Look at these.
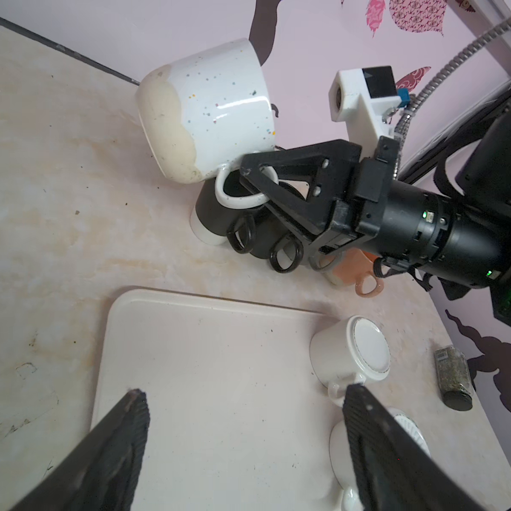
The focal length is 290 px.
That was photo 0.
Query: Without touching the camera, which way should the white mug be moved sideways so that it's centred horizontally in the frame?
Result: left
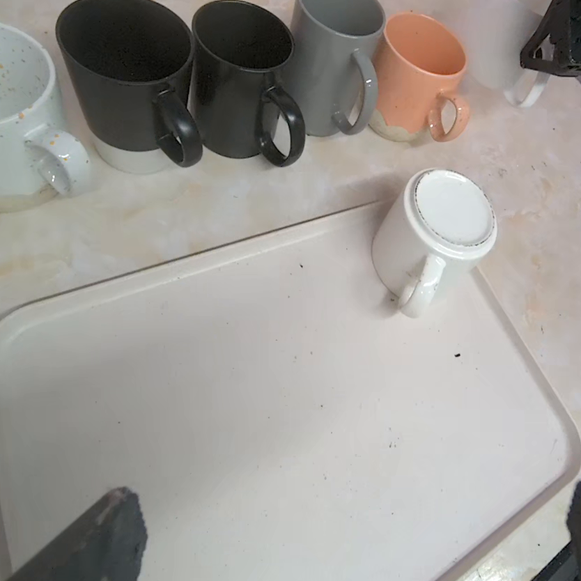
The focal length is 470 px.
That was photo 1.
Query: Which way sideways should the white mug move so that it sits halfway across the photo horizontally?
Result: left
